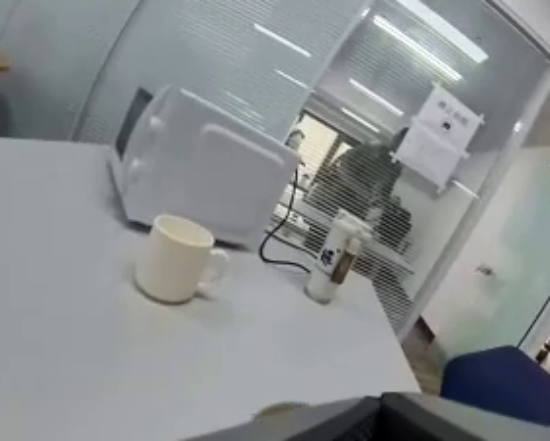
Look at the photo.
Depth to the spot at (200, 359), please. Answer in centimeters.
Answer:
31.9
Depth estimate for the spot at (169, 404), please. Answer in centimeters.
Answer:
24.6
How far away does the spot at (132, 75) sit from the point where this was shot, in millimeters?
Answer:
1452
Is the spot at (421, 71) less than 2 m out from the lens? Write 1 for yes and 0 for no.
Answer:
1
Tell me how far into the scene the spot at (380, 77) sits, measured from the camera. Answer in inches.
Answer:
52.0
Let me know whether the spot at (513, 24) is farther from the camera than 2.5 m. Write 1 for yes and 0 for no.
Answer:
0
